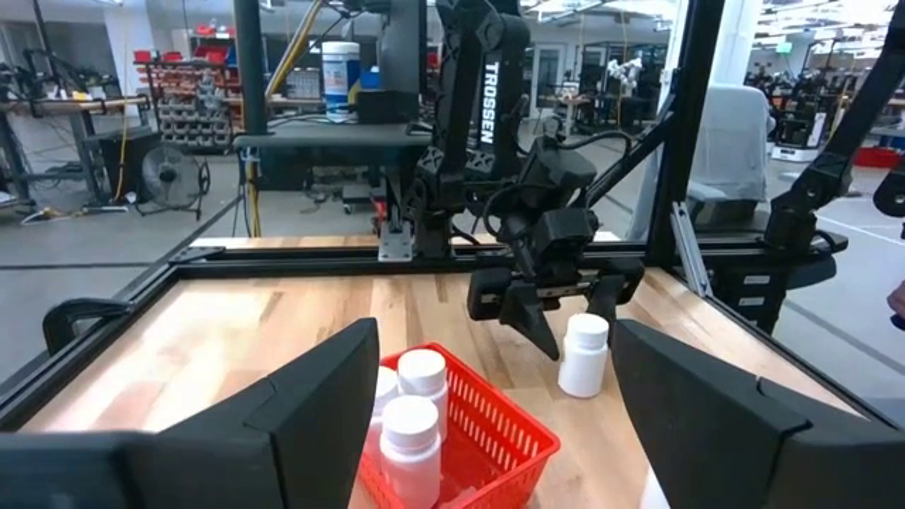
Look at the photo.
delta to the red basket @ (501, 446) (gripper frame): 0.9 in to the right, 7.3 in down and 6.7 in forward.
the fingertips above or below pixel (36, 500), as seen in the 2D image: Above.
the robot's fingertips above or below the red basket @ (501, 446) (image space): Above.
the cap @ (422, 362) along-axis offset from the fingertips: 7.9 in.
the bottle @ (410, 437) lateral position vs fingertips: 1.5 in to the left.
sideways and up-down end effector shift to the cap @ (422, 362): 1.5 in to the left and 5.3 in down.
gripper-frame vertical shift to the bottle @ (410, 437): 5.6 in down.
